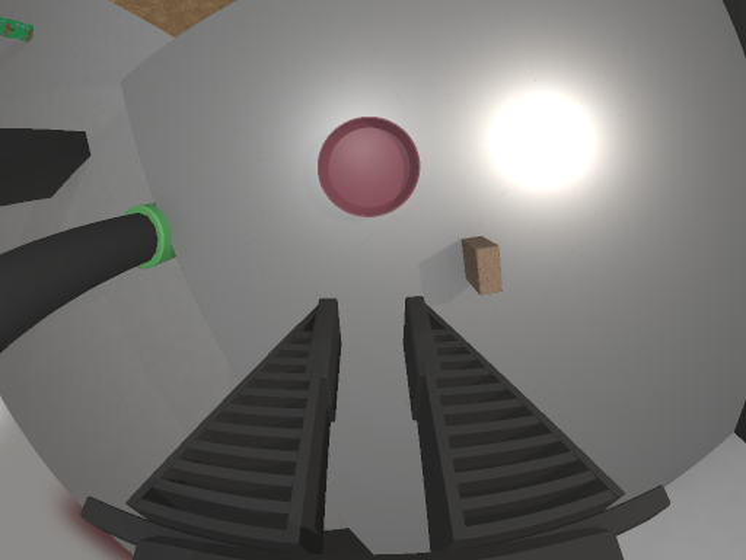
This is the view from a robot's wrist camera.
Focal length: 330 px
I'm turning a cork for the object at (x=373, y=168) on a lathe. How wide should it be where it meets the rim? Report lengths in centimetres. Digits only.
10.9
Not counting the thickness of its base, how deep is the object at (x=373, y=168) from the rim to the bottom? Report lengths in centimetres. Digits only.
1.8
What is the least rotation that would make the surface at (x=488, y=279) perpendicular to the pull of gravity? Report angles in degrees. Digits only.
0
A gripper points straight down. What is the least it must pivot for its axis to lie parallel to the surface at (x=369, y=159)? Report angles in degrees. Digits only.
90
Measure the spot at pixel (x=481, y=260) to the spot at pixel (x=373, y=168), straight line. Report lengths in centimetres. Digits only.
15.7
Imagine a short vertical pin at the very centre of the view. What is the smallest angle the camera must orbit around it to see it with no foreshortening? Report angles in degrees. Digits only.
74
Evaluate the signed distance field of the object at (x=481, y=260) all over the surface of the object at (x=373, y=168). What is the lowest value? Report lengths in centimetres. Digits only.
8.0
